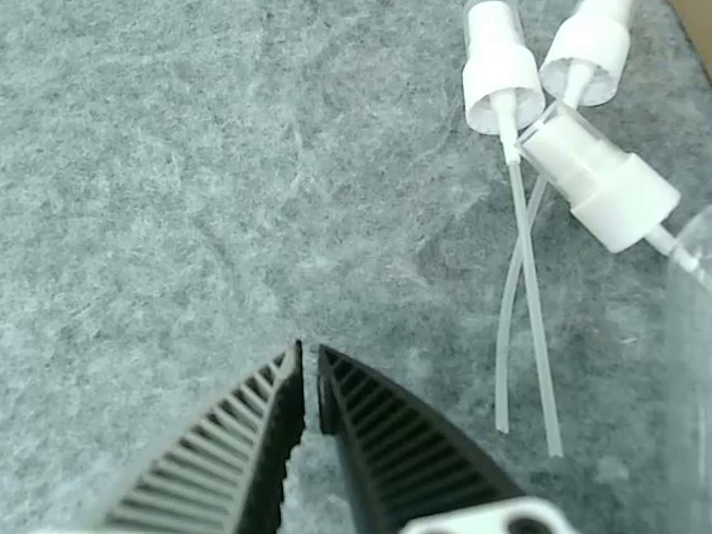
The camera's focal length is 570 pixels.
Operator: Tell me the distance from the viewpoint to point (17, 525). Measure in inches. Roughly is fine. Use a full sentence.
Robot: The camera sees point (17, 525) at a depth of 7 inches.
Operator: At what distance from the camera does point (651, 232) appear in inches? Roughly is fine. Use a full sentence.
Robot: Along the camera's viewing axis, point (651, 232) is 6 inches out.
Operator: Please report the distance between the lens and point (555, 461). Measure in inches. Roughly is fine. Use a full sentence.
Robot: The photo places point (555, 461) at a depth of 6 inches.
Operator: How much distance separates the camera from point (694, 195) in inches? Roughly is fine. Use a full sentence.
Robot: The photo places point (694, 195) at a depth of 6 inches.
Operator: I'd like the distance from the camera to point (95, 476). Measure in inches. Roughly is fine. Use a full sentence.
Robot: The depth at point (95, 476) is 7 inches.
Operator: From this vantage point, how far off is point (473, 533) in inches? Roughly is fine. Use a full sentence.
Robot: From the lens, point (473, 533) is about 3 inches away.
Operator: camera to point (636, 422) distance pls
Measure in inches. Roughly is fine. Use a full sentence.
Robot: Point (636, 422) appears at a camera distance of 6 inches.
